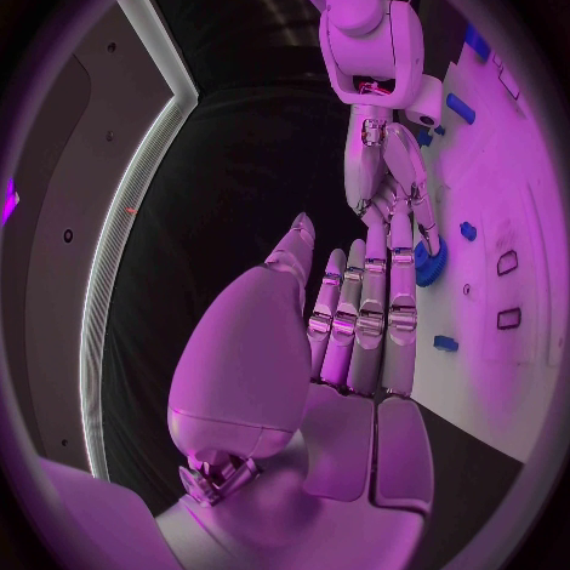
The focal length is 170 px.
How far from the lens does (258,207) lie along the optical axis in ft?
2.309

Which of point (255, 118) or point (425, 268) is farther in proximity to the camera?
point (255, 118)

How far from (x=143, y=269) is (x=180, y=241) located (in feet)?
1.106

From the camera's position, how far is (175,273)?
2.432ft

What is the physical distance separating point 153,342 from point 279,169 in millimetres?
973

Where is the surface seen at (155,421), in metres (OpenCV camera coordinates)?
(-0.708, 0.596, 0.614)

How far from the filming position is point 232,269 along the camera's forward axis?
68.0cm

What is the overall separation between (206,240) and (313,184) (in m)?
0.536

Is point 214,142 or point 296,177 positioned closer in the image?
point 296,177

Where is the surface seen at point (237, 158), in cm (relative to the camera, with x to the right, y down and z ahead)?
(-26.4, -55.7, 78.4)

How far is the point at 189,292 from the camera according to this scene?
27.73 inches

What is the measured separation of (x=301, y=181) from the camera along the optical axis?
685 mm

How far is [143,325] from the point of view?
735 millimetres

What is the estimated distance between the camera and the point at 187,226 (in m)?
0.776

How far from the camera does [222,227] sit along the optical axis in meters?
0.725

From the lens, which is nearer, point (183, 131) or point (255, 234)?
point (255, 234)

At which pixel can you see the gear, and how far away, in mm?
[427,262], 184 mm

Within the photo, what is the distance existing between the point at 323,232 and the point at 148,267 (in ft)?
3.256
